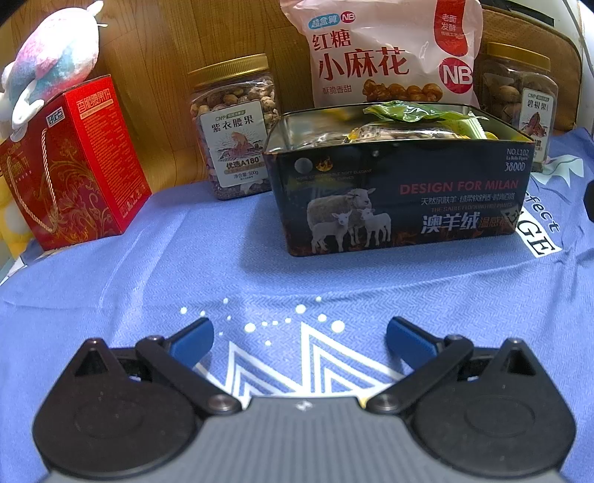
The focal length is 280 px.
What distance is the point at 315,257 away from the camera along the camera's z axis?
0.208 metres

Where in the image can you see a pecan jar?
(519, 100)

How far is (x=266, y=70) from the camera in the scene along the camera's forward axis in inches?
9.74

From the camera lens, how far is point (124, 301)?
19.1 cm

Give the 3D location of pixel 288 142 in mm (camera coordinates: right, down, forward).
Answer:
(-15, -109, 254)

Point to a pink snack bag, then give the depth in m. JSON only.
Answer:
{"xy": [378, 52], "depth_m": 0.220}

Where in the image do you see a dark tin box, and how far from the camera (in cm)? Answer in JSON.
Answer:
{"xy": [401, 193], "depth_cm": 17.3}

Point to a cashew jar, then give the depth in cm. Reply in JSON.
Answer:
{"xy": [234, 126], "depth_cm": 25.2}

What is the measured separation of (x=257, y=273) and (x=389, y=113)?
16.1 cm

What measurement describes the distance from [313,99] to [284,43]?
88mm

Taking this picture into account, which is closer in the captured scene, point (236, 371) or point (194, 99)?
point (236, 371)

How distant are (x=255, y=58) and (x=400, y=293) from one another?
0.258 metres

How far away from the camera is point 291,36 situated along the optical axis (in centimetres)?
26.2

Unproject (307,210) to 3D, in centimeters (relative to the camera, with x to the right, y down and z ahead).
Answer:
(0.2, -3.0, 18.5)

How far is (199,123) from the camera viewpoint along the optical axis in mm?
248

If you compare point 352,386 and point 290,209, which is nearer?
point 352,386

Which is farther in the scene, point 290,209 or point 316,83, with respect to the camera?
point 316,83

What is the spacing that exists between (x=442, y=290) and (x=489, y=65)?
305 mm

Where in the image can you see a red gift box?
(70, 167)

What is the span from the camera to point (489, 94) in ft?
0.817

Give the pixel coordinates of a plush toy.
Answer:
(52, 63)

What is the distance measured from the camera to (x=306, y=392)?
0.129 meters

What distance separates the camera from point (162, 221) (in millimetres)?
285
